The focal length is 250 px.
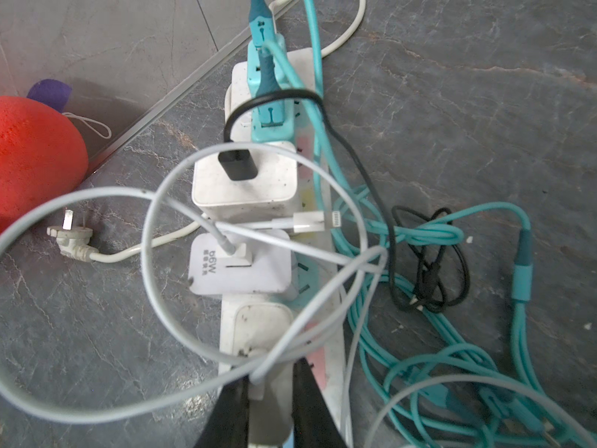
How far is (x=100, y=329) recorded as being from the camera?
19.7 cm

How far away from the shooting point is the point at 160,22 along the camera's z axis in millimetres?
272

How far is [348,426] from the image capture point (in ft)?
0.464

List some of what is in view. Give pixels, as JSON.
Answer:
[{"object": "white plug", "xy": [263, 329]}]

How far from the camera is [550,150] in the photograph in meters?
0.203

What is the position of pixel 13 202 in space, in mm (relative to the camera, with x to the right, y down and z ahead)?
(-256, -18, 198)

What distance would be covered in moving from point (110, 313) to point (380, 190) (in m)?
0.246

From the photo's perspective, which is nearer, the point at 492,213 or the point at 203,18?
the point at 492,213

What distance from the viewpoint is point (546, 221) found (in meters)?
0.189

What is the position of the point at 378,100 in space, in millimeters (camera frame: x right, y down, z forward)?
(70, -104, 233)

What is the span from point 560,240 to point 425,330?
0.343ft

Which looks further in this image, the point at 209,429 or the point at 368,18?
the point at 368,18

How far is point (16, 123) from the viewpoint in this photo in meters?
0.185

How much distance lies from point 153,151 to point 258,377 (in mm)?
250

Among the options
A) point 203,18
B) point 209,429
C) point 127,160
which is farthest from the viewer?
point 203,18

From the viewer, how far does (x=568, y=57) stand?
224 mm

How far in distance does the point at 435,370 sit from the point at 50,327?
30.9 centimetres

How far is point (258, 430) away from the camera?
7.6cm
